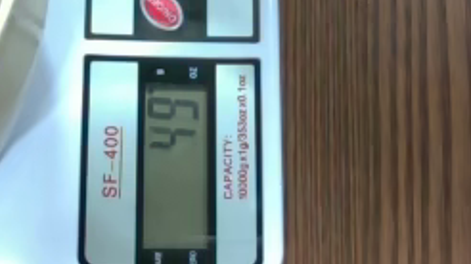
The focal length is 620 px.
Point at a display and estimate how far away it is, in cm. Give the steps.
Pixel: (177, 104)
Edge pixels: (175, 250), (177, 85)
Size in pixels = √((177 − 175)² + (250 − 85)²) = 165 px
Real size ≈ 5.2 cm
Distance = focal length × real size ÷ size in pixels = 620 × 5.2 ÷ 165 = 19.5 cm
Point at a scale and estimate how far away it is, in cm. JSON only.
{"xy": [125, 203], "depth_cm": 19.1}
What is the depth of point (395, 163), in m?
0.206
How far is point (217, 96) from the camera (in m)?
0.196
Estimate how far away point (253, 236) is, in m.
0.190
